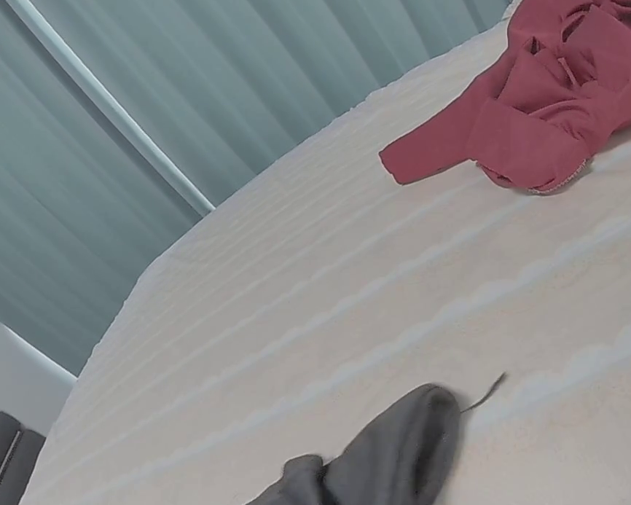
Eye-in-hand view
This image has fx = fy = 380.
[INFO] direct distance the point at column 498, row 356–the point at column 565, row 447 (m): 0.064
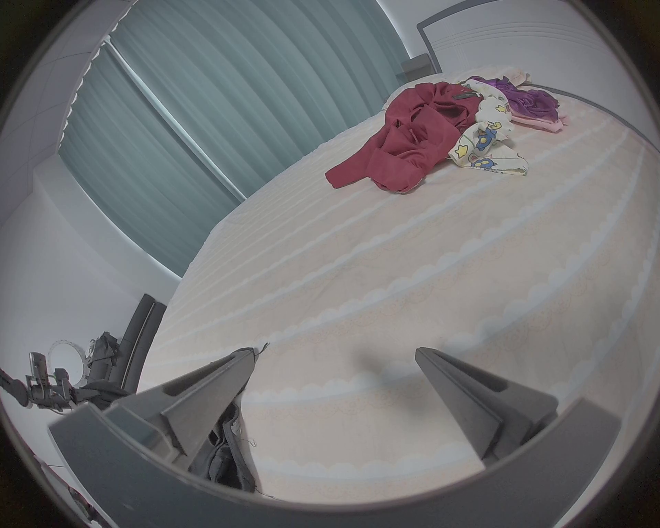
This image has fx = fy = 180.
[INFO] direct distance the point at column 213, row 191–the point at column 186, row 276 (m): 0.918
